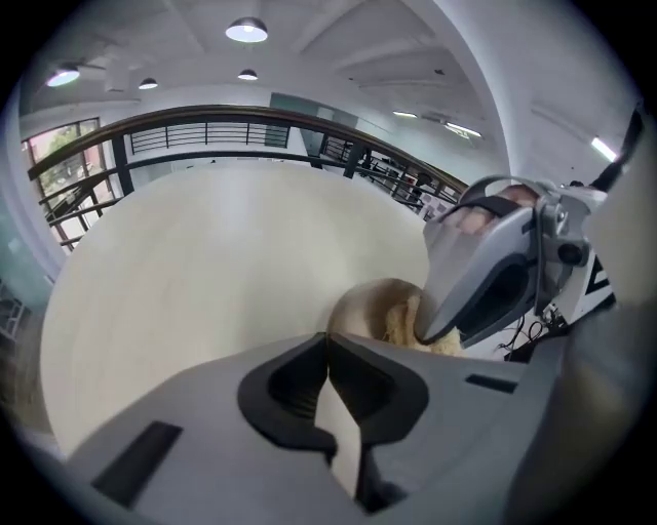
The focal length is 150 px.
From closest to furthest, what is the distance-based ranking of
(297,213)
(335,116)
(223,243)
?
1. (223,243)
2. (297,213)
3. (335,116)

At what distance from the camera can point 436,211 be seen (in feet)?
3.95

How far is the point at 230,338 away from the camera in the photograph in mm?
128

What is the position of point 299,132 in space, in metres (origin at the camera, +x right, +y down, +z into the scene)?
(-0.932, -4.287, 4.316)

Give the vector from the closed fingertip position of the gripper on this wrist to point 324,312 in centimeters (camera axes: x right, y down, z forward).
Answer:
(-1.0, 0.9, 6.7)

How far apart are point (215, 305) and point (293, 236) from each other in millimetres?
160

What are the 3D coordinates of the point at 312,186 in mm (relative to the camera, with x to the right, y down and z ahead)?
(-45, -234, 462)

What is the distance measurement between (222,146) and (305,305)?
659.2 centimetres

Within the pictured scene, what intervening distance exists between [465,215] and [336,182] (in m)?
0.55

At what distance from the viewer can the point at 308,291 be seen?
19.0 cm

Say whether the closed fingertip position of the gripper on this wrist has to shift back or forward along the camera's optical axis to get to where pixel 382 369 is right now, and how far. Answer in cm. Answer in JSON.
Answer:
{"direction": "back", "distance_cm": 5.0}

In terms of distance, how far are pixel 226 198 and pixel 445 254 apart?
39.1 centimetres

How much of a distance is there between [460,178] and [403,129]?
308.0cm

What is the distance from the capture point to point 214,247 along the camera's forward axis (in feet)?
0.64

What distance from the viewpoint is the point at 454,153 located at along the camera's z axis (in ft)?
12.81

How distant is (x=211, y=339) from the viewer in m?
0.12

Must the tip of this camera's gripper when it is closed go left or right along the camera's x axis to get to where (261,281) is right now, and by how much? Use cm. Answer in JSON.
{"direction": "left", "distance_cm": 8.9}

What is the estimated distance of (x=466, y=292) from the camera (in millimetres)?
73

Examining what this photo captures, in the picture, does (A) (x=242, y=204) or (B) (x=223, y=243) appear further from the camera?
(A) (x=242, y=204)

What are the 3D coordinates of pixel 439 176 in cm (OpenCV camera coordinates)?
(116.1, -85.2, 127.1)

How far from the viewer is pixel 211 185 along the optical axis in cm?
32.8

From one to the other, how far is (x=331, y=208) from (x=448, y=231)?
30.4 centimetres

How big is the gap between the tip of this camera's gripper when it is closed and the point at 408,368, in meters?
0.06

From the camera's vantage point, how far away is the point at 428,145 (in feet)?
14.64

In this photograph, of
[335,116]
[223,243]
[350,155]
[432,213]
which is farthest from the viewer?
[335,116]

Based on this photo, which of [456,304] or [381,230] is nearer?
[456,304]
